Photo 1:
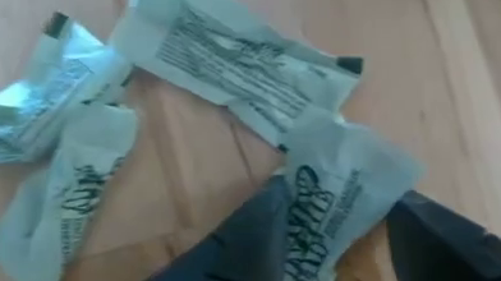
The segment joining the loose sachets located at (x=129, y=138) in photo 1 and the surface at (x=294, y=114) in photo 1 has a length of 40 mm.
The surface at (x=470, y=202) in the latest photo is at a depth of 101 mm.
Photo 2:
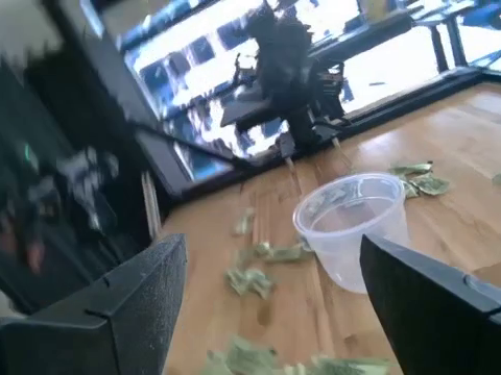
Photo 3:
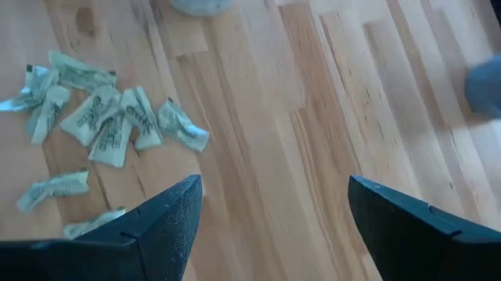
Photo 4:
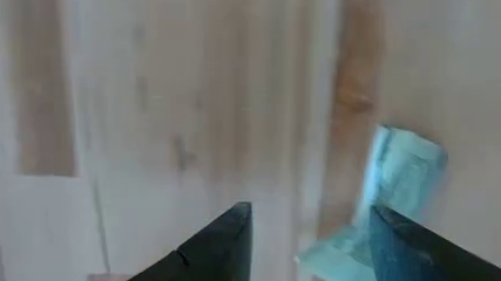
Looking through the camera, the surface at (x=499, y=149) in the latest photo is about 131 mm away.
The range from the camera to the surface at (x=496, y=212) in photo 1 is 100 mm.
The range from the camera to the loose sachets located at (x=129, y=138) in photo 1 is 105 mm.
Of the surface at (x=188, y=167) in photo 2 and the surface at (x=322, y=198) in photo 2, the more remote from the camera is the surface at (x=188, y=167) in photo 2.
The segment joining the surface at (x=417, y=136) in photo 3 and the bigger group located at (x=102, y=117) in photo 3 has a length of 335 mm.
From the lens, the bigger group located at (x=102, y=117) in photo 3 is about 236 mm away.
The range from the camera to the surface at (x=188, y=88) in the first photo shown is 102 mm.
